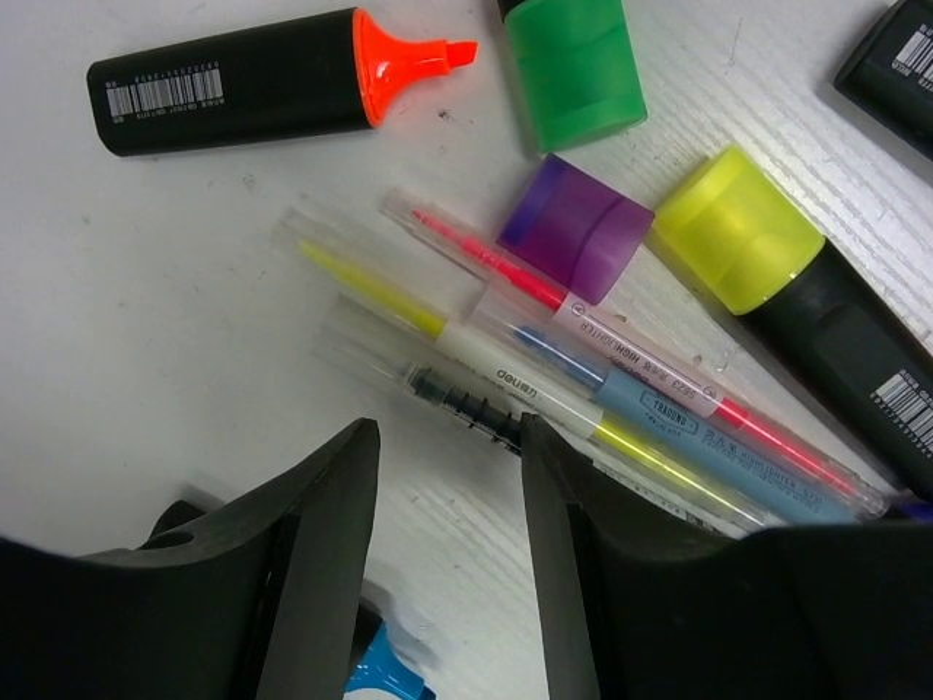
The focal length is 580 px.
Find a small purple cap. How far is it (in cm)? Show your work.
Position in the image: (575, 229)
Endpoints: (522, 198), (627, 261)
Apparent size = √((627 − 522)² + (261 − 198)²) = 122 px
Physical size ≈ 2.9 cm
Distance from the camera = focal length × physical size ÷ apparent size = 580 × 2.9 ÷ 122 = 13.8 cm
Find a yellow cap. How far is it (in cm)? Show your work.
Position in the image: (731, 225)
Endpoints: (686, 183), (784, 285)
Apparent size = √((784 − 686)² + (285 − 183)²) = 141 px
Physical size ≈ 3.3 cm
Distance from the camera = focal length × physical size ÷ apparent size = 580 × 3.3 ÷ 141 = 13.6 cm
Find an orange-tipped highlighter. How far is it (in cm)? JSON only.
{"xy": [325, 73], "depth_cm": 13.4}
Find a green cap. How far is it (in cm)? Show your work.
Position in the image: (572, 44)
Endpoints: (521, 77), (632, 46)
Apparent size = √((632 − 521)² + (77 − 46)²) = 115 px
Physical size ≈ 2.6 cm
Distance from the camera = focal length × physical size ÷ apparent size = 580 × 2.6 ÷ 115 = 13.1 cm
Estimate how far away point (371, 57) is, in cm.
13.4
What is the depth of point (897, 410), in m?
0.139
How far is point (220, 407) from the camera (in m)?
0.171
